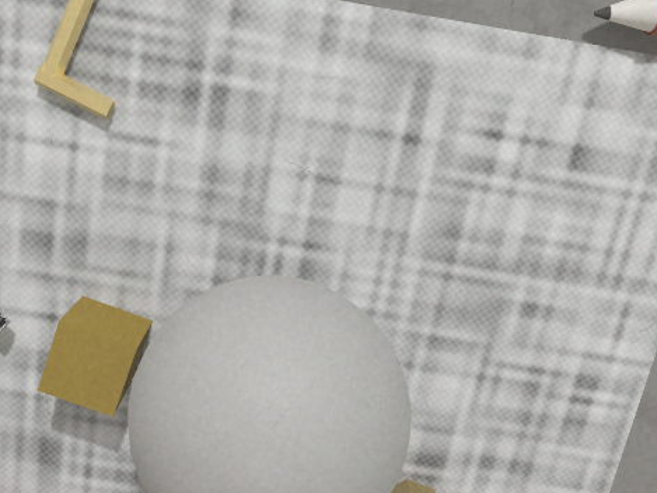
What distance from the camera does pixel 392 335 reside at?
0.666ft

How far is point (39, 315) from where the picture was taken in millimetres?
198

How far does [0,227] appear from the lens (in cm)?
19.1

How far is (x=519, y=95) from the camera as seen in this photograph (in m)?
0.19

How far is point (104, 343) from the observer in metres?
0.18

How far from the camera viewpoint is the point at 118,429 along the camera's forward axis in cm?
20.7

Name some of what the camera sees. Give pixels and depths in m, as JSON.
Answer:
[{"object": "ball", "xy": [269, 419], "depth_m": 0.138}, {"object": "cube", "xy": [94, 355], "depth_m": 0.179}, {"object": "hex key", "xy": [72, 31], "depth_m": 0.175}]

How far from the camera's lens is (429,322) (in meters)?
0.20

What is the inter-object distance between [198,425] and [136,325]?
60 millimetres

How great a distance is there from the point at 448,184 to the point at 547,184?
2.6 centimetres

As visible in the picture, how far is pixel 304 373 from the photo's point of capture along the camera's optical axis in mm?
142

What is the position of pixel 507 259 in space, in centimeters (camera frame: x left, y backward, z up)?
(-4.9, -19.9, -0.4)

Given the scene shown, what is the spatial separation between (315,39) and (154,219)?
2.47 inches

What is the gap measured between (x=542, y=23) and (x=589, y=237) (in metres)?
0.06

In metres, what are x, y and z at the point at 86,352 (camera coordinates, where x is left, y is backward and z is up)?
(0.061, -0.179, -0.027)
